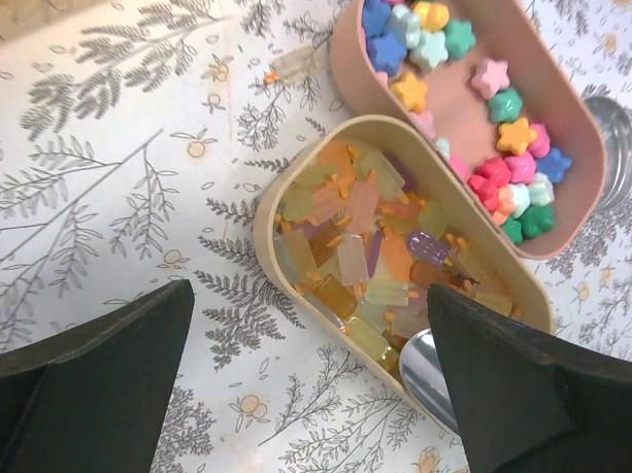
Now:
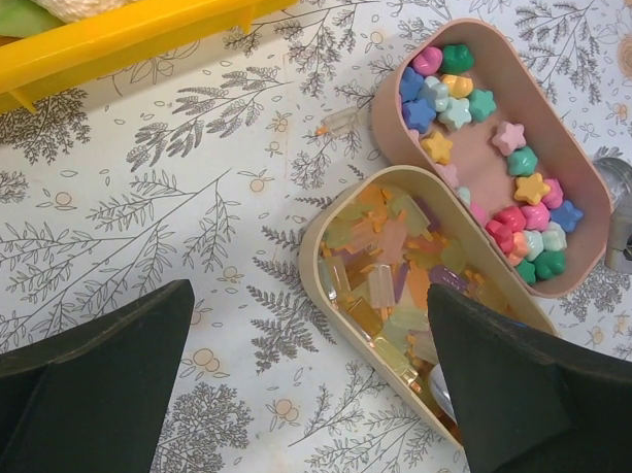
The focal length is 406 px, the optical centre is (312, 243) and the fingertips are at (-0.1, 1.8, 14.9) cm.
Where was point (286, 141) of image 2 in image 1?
[228, 92]
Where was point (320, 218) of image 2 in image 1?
[276, 185]
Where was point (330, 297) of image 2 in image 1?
[292, 279]
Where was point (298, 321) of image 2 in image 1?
[259, 306]
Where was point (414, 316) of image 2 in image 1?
[392, 290]
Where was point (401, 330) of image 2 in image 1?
[377, 307]
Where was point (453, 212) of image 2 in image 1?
[431, 169]
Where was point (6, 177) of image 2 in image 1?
out of view
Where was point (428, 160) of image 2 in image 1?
[400, 107]
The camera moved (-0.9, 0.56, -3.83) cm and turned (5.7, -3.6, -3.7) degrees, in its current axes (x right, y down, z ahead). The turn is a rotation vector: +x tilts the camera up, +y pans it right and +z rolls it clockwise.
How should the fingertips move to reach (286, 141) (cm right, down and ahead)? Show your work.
Same point in image 1: (228, 92)
Lens distortion: small
Corrected for the turn = (228, 92) rotated by (-5.7, 3.6, 3.7) degrees = (265, 134)
Disparity in x = 265 − 286 = -21 px
Pixels from centre = 265 − 312 = -47 px
Depth = (focal length × move right − pixels from centre × move ahead) / disparity = (406 × (-0.9) − (-47) × (-3.83)) / (-21) = (-365.4 − 180.01) / (-21) = -545.41 / (-21) = 26.0 cm
Right of the camera = (x − centre x) × depth / focal length = (286 − 312) × 26.0 / 406 = -1.7 cm
Down from the camera = (y − centre y) × depth / focal length = (141 − 243) × 26.0 / 406 = -6.5 cm
Offset = (right, down, depth) − fingertips = (-1.7, -6.5, 26.0) − (-0.1, 1.8, 14.9) = (-1.6, -8.3, 11.1) cm
Would closing now pinch that exact spot? no
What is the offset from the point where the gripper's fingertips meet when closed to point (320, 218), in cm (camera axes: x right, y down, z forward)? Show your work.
Same point in image 1: (276, 185)
Lens distortion: small
Corrected for the turn = (276, 185) rotated by (-5.7, 3.6, 3.7) degrees = (304, 225)
Disparity in x = 304 − 320 = -16 px
Pixels from centre = 304 − 312 = -8 px
Depth = (focal length × move right − pixels from centre × move ahead) / disparity = (406 × (-0.9) − (-8) × (-3.83)) / (-16) = (-365.4 − 30.64) / (-16) = -396.04 / (-16) = 24.8 cm
Right of the camera = (x − centre x) × depth / focal length = (320 − 312) × 24.8 / 406 = 0.5 cm
Down from the camera = (y − centre y) × depth / focal length = (218 − 243) × 24.8 / 406 = -1.5 cm
Offset = (right, down, depth) − fingertips = (0.5, -1.5, 24.8) − (-0.1, 1.8, 14.9) = (0.6, -3.3, 9.9) cm
Would closing now pinch that exact spot? no
